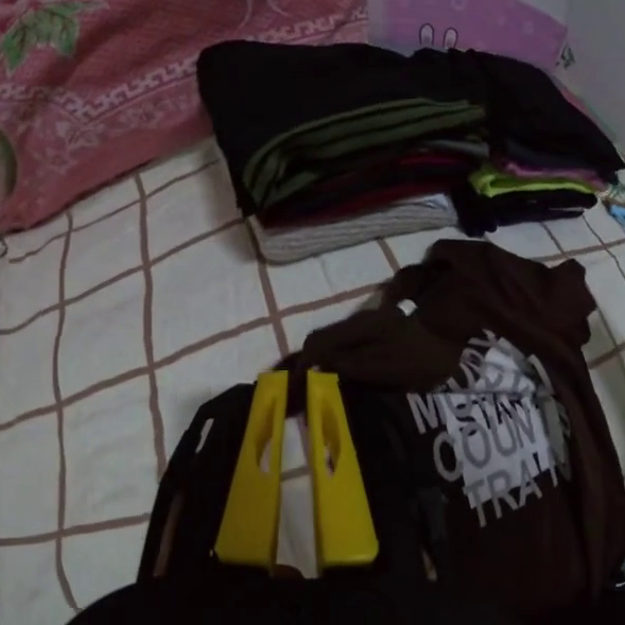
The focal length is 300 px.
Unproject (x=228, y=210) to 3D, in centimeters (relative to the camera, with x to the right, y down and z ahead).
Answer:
(-15.5, -20.0, 55.5)

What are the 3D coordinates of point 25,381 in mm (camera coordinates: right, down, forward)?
(-533, 96, 387)

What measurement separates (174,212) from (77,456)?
0.486 m

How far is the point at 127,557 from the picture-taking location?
250mm

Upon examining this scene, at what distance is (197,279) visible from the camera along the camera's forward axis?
1.552 ft

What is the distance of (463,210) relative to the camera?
49.5 cm

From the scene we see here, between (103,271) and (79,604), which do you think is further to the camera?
(103,271)

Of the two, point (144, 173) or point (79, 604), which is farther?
point (144, 173)

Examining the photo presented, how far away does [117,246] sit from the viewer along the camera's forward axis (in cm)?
53.6

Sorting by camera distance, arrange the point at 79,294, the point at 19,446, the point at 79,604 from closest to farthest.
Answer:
1. the point at 79,604
2. the point at 19,446
3. the point at 79,294

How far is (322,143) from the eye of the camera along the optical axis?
13.13 inches

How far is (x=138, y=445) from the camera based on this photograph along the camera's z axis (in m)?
0.333

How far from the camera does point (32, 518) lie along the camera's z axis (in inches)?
10.26

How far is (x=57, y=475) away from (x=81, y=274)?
397mm

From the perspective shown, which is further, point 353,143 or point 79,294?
point 79,294

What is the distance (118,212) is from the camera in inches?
23.32

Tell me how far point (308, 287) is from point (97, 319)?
372mm

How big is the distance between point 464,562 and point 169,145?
897 mm

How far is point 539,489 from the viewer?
0.284 metres

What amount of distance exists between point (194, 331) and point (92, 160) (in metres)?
0.492

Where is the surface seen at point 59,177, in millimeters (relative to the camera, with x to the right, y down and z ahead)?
(-544, -342, 500)

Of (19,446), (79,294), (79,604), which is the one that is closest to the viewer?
(79,604)

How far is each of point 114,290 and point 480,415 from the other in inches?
24.36
